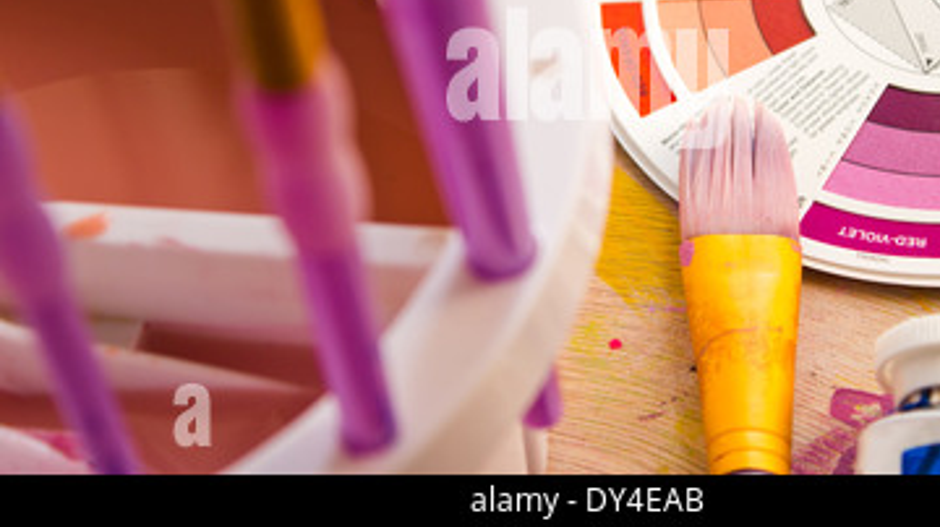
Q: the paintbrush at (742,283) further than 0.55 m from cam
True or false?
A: false
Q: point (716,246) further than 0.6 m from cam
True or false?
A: false
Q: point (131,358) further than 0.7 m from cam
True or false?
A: false
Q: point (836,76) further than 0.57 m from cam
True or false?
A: false
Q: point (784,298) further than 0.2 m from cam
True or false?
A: true
